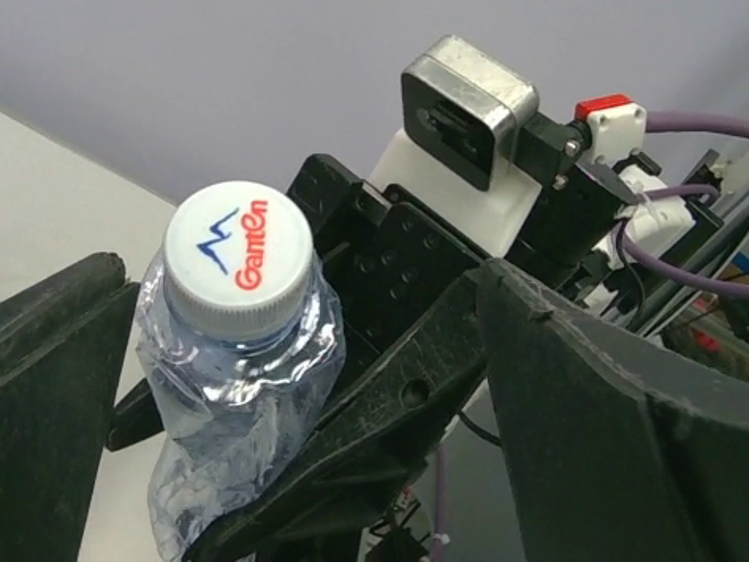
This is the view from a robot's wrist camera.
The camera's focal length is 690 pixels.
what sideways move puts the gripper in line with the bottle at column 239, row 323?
Taken left-right from the claw, the bottle at column 239, row 323 is located 0.5in to the left.
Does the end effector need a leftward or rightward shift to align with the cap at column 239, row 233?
To bring the tool in line with the cap at column 239, row 233, nudge it left.
